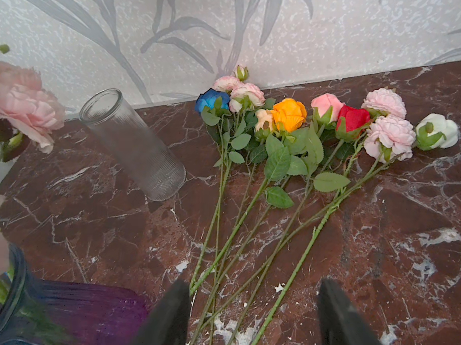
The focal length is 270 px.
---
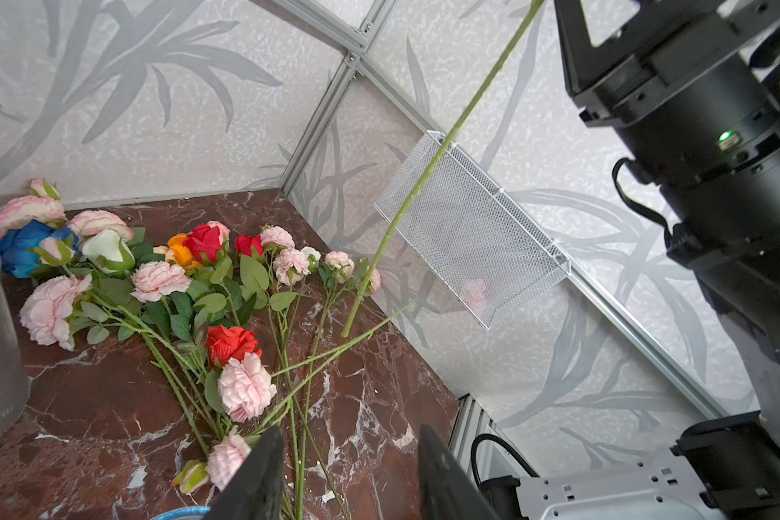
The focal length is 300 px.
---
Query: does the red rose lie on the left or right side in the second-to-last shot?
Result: right
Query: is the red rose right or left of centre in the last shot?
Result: left
